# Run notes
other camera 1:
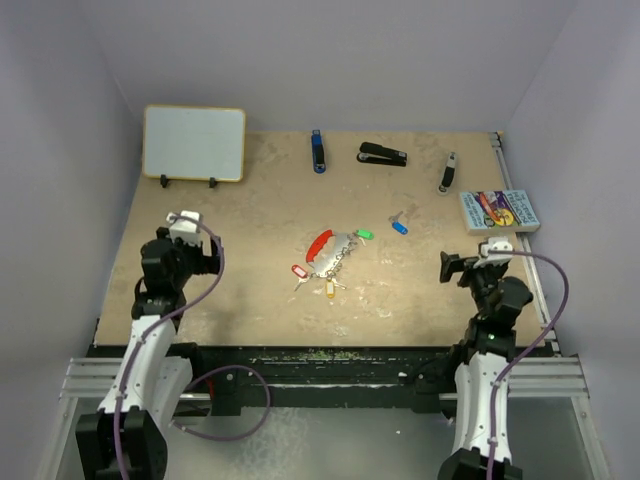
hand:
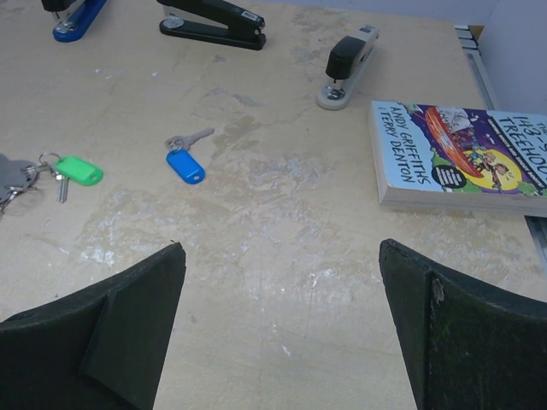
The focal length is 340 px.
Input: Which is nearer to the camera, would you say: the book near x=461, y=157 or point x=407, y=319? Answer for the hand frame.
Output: point x=407, y=319
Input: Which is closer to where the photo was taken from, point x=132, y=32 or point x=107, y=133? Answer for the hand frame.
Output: point x=107, y=133
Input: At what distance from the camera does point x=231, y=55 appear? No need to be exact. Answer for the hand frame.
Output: 0.45 m
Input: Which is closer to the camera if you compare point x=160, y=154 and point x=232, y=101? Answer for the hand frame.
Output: point x=160, y=154
